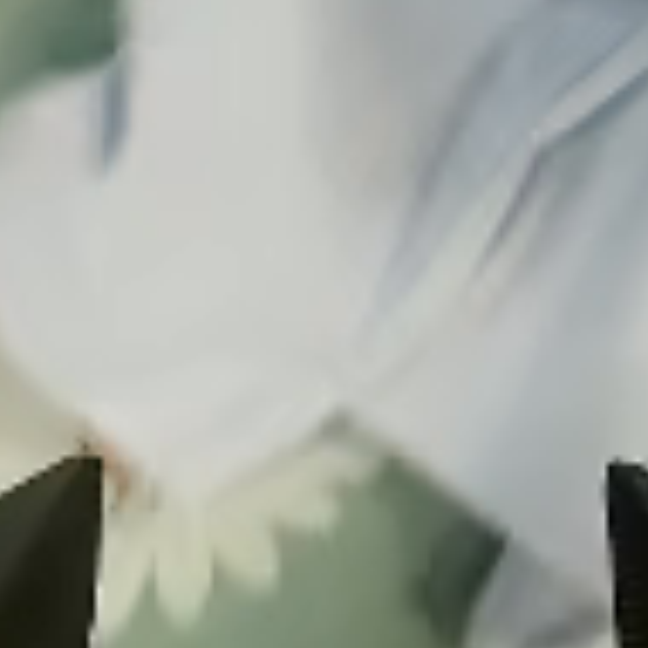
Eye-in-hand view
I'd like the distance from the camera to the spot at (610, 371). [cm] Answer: Seen from the camera, the spot at (610, 371) lies at a depth of 40 centimetres.
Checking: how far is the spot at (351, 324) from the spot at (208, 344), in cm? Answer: The vector from the spot at (351, 324) to the spot at (208, 344) has a length of 3 centimetres.
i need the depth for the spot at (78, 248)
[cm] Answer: In camera coordinates, the spot at (78, 248) has a depth of 32 centimetres.
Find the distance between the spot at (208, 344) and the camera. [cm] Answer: The camera sees the spot at (208, 344) at a depth of 35 centimetres.
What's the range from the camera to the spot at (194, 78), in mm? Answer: The estimated depth of the spot at (194, 78) from the camera is 317 millimetres.
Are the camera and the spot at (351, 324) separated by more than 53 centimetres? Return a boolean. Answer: False
